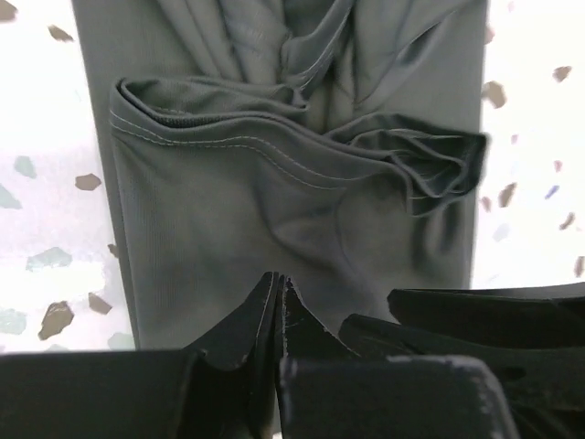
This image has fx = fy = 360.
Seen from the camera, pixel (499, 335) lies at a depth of 0.129 m.
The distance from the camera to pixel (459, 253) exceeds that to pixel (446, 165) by 0.039 m.
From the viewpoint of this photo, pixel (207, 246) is 0.177 m away.
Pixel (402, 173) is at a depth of 0.171 m.
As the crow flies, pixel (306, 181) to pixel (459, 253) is 0.122 m.
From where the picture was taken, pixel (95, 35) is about 0.151 m away.
